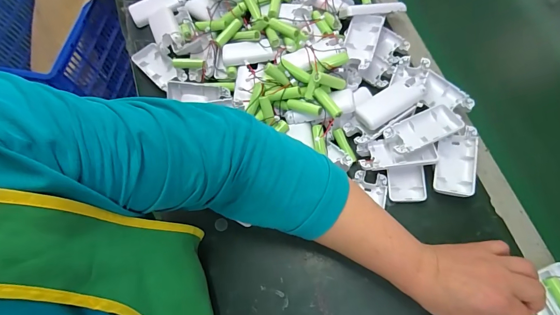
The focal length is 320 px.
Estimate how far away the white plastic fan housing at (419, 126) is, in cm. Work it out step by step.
Endpoints: (387, 146), (458, 114)
True size ≈ 9.9 cm
Size in pixels = √((458 - 387)² + (146 - 114)²) = 78 px
Distance = focal length · true size / size in pixels = 320 · 9.9 / 78 = 40.6 cm
